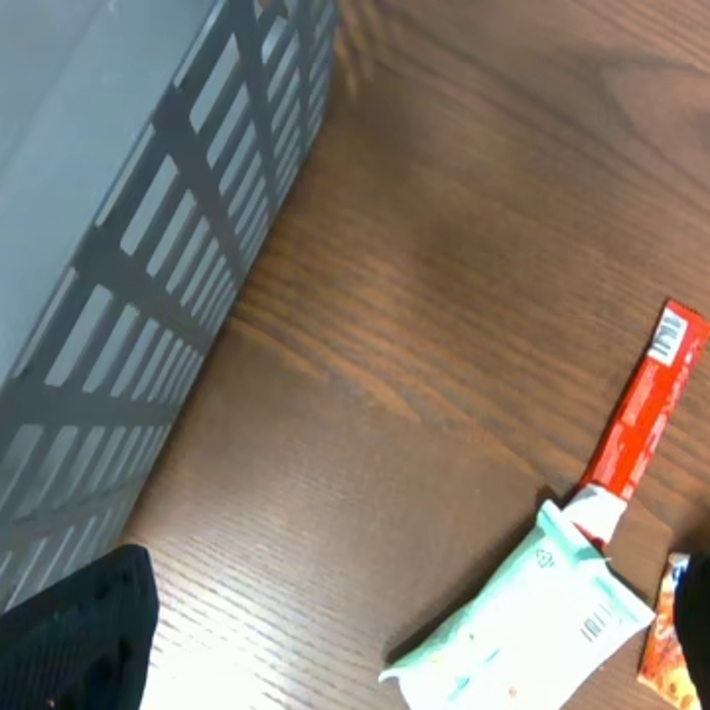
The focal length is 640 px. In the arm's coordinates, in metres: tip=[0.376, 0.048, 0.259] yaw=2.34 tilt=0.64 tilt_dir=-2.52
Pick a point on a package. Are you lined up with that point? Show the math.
Package: pixel (663, 671)
Spot straight below the gripper: (355, 498)
Error right in the image ≈ 0.167 m
Error up in the image ≈ -0.089 m
Image right, in the arm's axes = (cos(yaw), sin(yaw)) = (cos(2.34), sin(2.34)) = (-0.696, 0.718)
Image up, in the arm's axes = (-sin(yaw), cos(yaw)) = (-0.718, -0.696)
Move = error right · image right + error up · image up = 0.167 · (-0.696, 0.718) + (-0.089) · (-0.718, -0.696) = (-0.052, 0.182) m
New position = tip + move = (0.376, 0.048) + (-0.052, 0.182) = (0.324, 0.230) m
Distance to move = √((-0.052)² + 0.182²) = 0.189 m
Lined up (within 0.02 m)? 0.189 ≥ 0.02, so no
